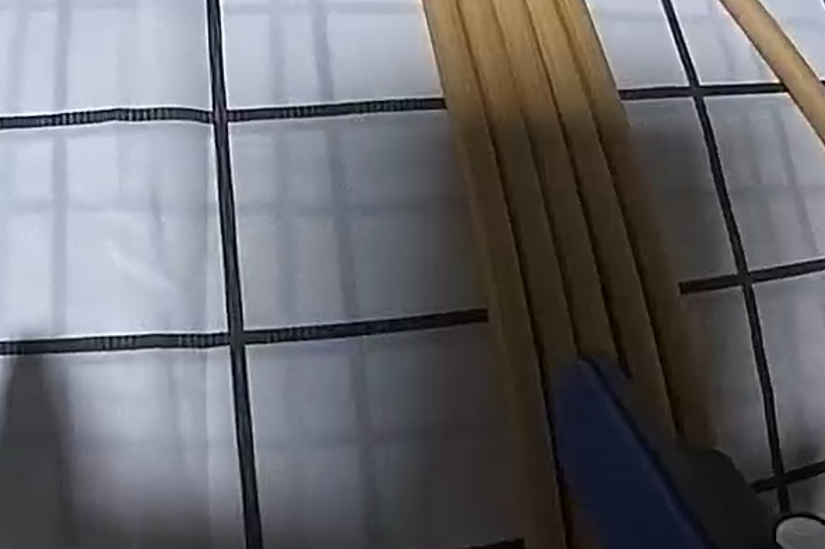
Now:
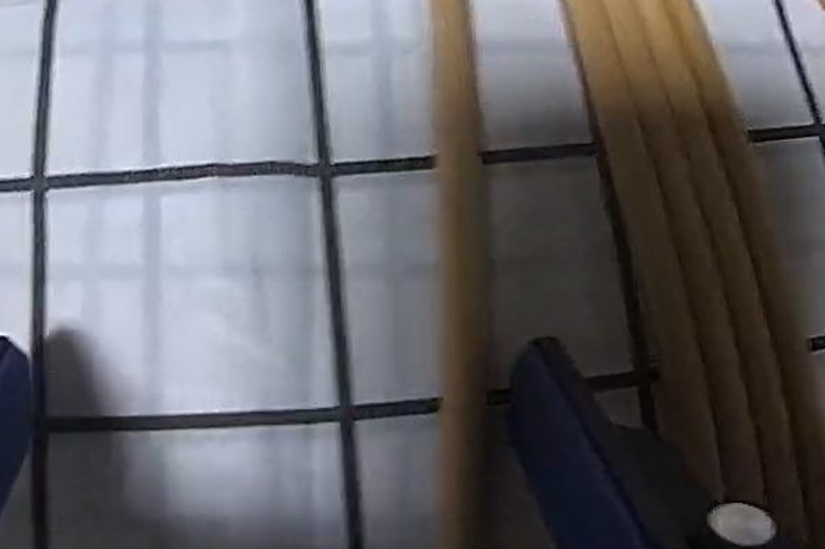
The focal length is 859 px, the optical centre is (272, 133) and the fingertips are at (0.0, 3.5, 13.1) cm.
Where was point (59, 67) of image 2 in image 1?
out of view
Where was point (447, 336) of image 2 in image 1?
[334, 269]
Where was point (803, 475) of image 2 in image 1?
[677, 411]
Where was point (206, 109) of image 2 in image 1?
[113, 61]
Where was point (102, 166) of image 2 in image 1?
[17, 111]
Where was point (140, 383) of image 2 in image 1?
[46, 309]
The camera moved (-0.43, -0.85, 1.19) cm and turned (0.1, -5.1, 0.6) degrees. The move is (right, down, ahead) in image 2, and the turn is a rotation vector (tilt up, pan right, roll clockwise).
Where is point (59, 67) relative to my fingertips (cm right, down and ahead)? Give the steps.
In image 1: out of view, so can't triangulate
Estimated depth: about 14.7 cm
Right of the camera = (x - centre x) * depth / focal length = (59 - 272) * 14.7 / 859 = -3.6 cm
Down from the camera = (y - centre y) * depth / focal length = (67 - 133) * 14.7 / 859 = -1.1 cm
Offset = (right, down, depth) - fingertips = (-3.6, -1.1, 14.7) - (0.0, 3.5, 13.1) = (-3.6, -4.6, 1.6) cm
Between the fingers? no
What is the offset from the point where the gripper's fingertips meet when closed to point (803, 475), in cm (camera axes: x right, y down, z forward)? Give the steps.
In image 1: (677, 411)
Lens distortion: too large to triangulate
Estimated depth: about 11.1 cm
Right of the camera: about 8.6 cm
Down from the camera: about 5.5 cm
Offset = (right, down, depth) - fingertips = (8.6, 5.5, 11.1) - (0.0, 3.5, 13.1) = (8.6, 2.0, -2.0) cm
Between the fingers? no
